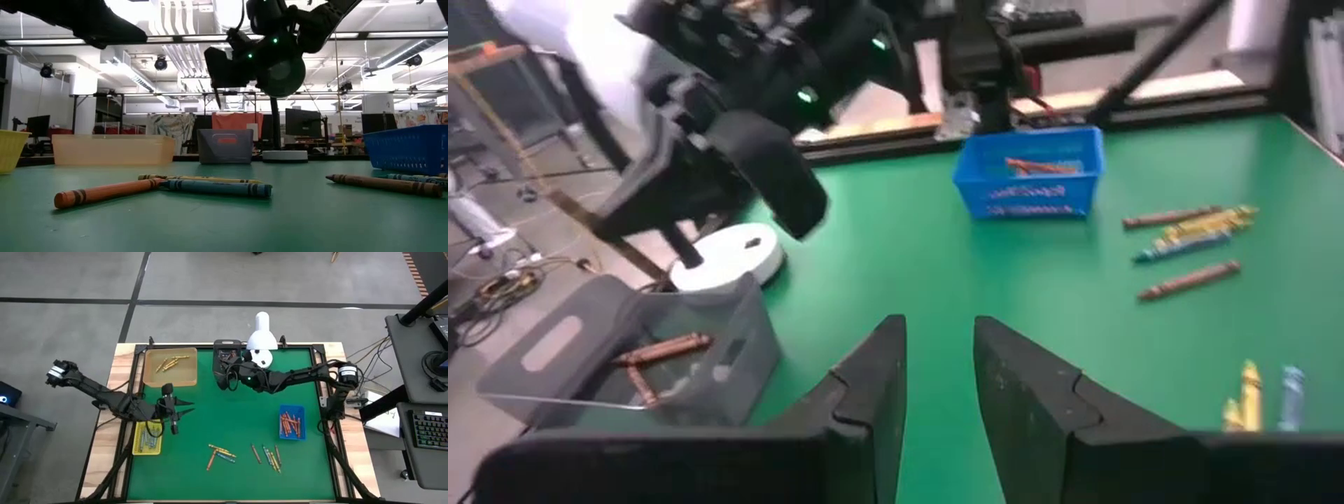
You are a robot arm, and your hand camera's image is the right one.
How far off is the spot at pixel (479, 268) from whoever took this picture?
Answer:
280.0 cm.
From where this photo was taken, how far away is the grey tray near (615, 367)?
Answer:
43.7 cm.
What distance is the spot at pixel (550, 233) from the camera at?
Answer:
302.9 cm.
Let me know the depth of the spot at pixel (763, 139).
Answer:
19.2 cm.
